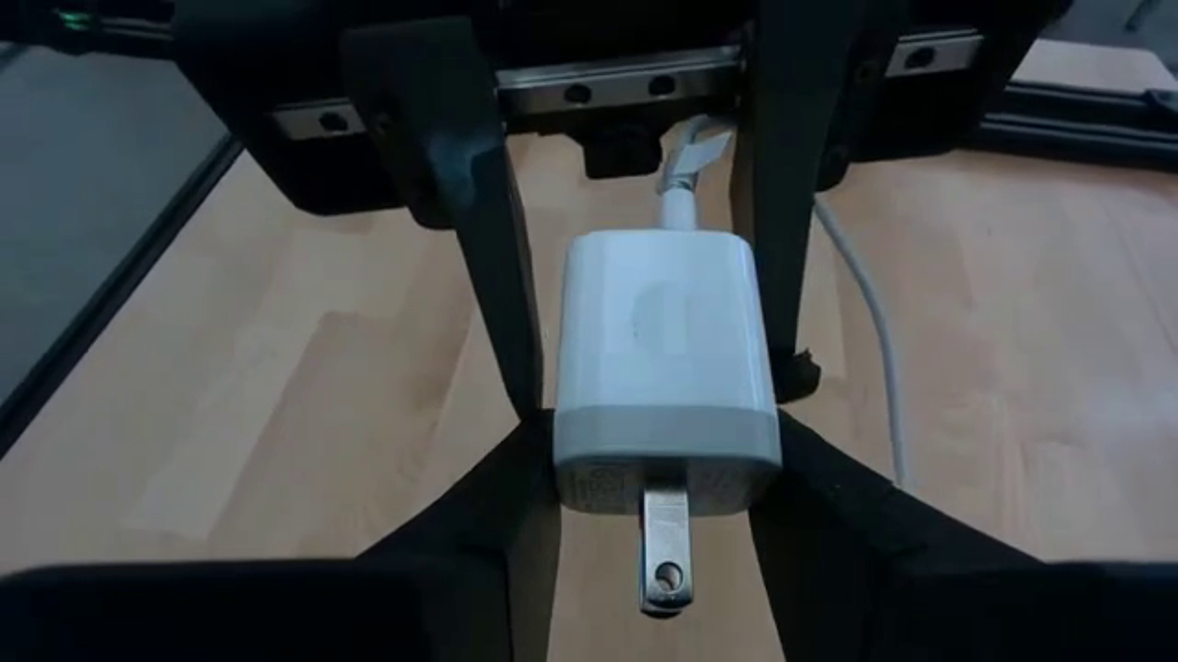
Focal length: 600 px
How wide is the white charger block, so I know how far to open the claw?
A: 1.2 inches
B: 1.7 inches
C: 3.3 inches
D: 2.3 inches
A

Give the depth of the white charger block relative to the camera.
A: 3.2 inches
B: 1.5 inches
A

